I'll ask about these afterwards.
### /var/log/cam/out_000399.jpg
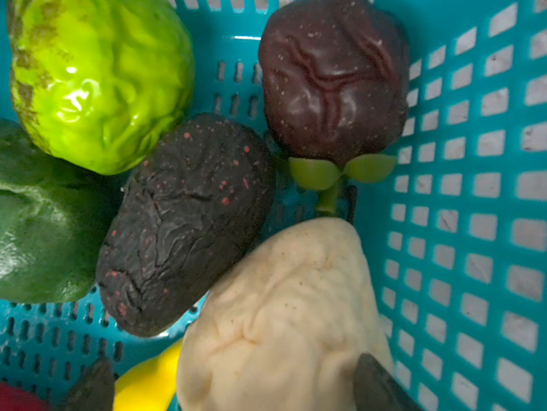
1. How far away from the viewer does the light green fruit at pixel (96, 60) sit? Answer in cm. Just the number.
10.1
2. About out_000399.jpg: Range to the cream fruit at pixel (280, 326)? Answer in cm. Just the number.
10.4
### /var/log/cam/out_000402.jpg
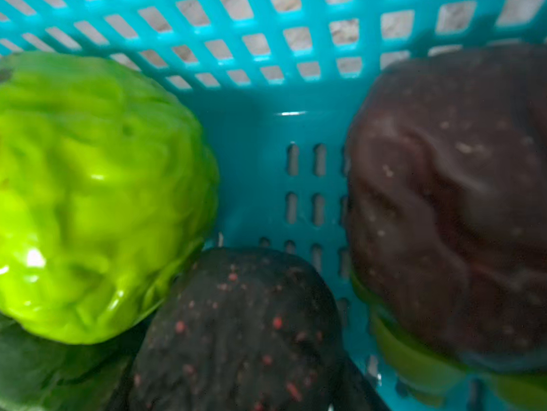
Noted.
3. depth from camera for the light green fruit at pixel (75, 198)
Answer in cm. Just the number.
6.5
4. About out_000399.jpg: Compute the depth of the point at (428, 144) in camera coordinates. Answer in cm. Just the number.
12.4
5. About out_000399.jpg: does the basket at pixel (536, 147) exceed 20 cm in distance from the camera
no
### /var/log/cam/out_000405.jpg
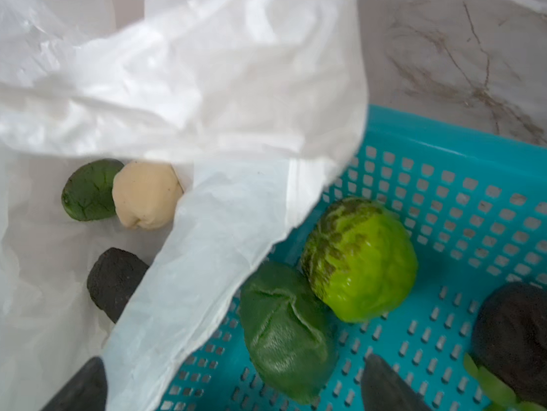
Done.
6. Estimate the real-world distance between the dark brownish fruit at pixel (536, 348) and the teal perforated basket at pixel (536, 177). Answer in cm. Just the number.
8.4
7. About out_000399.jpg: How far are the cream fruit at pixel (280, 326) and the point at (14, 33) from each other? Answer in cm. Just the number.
12.4
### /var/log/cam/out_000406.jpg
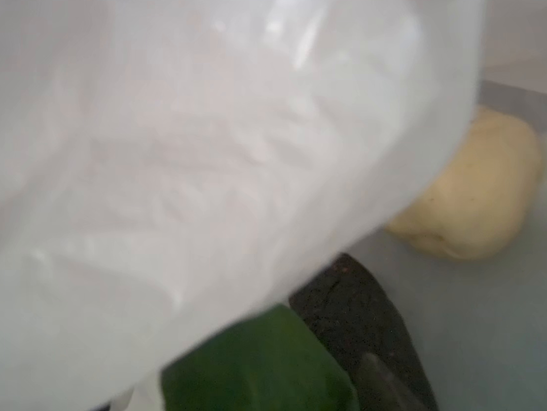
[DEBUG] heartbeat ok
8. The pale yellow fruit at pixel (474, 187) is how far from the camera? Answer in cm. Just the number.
14.9
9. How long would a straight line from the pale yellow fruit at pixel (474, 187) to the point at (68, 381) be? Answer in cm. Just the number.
21.5
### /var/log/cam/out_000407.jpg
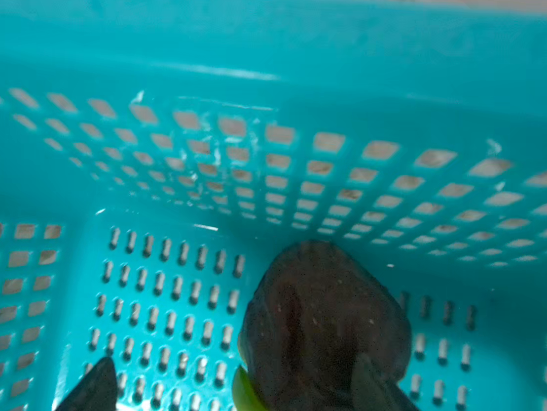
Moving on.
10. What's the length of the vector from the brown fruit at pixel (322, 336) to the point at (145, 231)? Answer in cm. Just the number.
9.3
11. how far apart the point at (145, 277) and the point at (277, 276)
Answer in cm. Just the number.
7.1
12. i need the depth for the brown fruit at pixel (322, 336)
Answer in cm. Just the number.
11.2
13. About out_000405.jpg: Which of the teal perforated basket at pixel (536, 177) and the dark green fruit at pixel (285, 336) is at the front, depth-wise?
teal perforated basket
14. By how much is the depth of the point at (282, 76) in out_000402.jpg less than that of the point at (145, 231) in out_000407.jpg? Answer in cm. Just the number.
6.1
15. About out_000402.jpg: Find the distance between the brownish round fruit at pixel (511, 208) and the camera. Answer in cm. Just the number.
5.2
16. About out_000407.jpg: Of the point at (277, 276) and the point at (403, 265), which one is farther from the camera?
point at (403, 265)
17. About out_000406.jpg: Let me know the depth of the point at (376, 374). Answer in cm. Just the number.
9.0
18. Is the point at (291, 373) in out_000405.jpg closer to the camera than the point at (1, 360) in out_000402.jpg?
no
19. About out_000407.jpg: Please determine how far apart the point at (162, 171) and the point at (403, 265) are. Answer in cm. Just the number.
10.7
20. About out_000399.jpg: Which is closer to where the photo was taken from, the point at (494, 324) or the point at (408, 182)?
point at (494, 324)
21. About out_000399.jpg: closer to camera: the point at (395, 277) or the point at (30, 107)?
point at (30, 107)
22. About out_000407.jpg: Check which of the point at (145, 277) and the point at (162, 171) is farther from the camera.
point at (145, 277)
